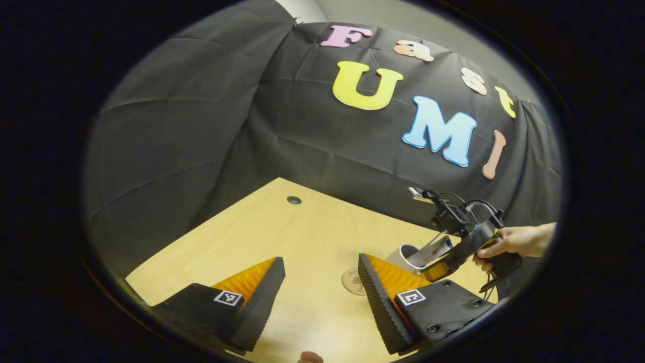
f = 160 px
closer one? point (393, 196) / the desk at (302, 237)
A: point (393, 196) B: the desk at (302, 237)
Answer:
B
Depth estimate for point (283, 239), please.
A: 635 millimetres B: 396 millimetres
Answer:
B
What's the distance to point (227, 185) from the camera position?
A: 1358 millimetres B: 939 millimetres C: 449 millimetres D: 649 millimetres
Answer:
B
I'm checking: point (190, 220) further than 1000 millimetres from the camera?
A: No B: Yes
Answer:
A
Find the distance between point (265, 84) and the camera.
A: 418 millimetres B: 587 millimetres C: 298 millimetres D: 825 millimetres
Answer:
D
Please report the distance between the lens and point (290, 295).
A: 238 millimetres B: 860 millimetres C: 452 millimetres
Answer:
A
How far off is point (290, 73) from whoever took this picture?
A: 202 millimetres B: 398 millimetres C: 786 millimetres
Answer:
C
